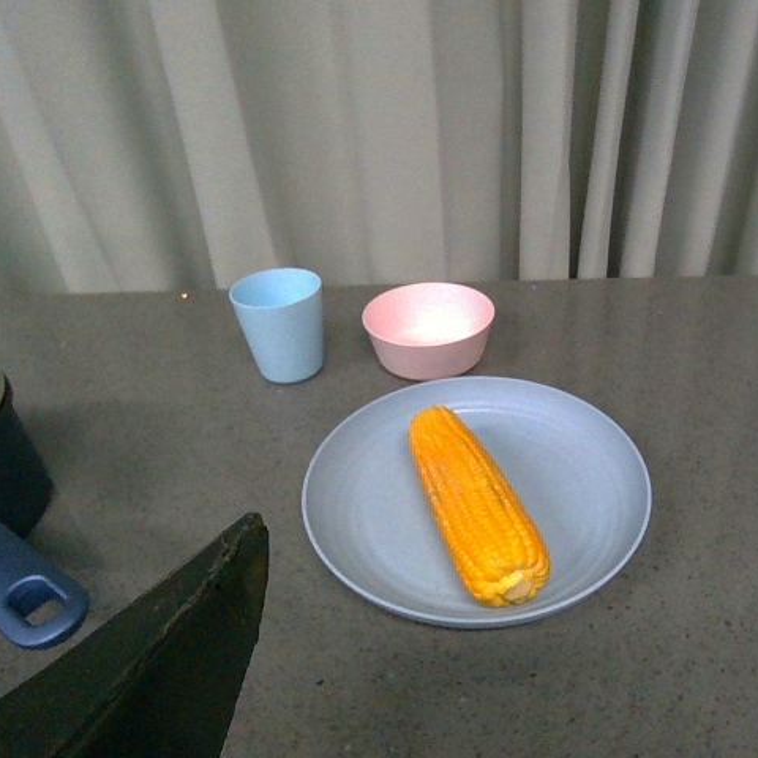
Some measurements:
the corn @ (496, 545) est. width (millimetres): 49
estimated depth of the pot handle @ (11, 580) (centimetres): 26.8
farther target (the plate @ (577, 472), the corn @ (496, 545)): plate
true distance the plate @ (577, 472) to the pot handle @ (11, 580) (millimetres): 325
